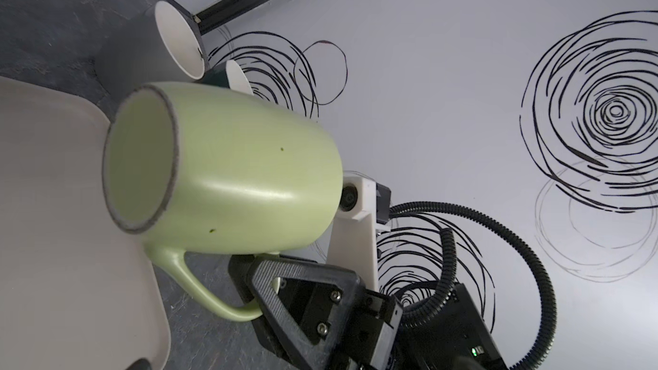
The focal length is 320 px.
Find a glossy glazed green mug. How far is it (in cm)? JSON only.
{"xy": [224, 170], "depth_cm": 12.5}
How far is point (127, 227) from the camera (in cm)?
12.4
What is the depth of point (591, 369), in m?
0.579
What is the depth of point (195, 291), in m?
0.152
